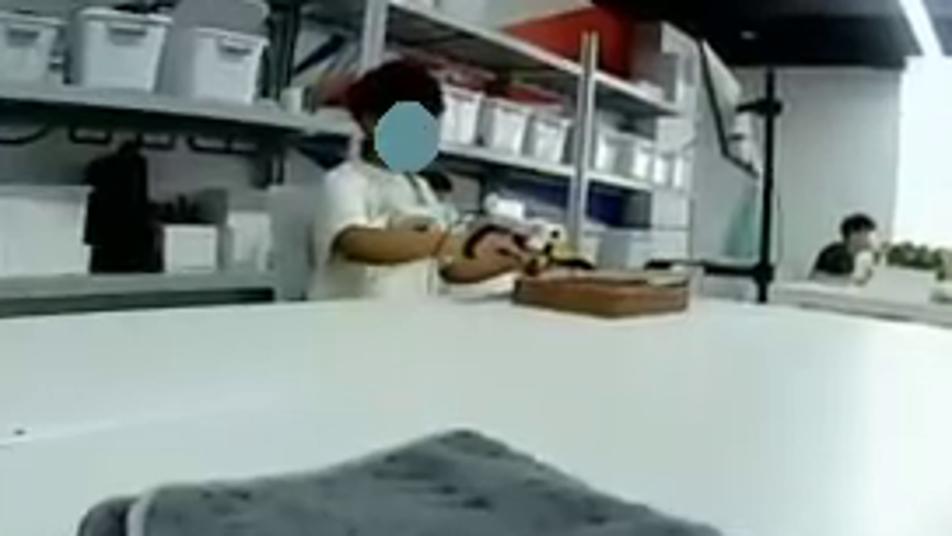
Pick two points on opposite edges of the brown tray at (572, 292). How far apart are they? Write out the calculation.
Real span ≈ 36.2 cm
Edge pixels: (516, 292), (687, 297)
Span in the image = √((687 − 516)² + (297 − 292)²) = 171 px
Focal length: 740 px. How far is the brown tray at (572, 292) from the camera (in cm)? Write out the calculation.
Depth = focal length × real span ÷ span in the image = 740 × 36.2 ÷ 171 = 156.7 cm
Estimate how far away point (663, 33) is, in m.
4.770
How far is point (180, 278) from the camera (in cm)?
221.9
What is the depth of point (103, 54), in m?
1.776
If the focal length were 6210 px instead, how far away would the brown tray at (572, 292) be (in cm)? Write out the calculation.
Depth = focal length × real span ÷ span in the image = 6210 × 36.2 ÷ 171 = 1314.6 cm
